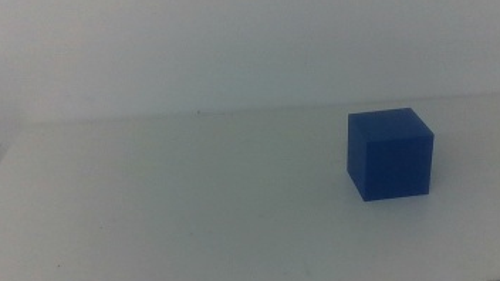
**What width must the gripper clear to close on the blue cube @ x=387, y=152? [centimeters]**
6.4

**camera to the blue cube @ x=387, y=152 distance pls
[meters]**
0.456

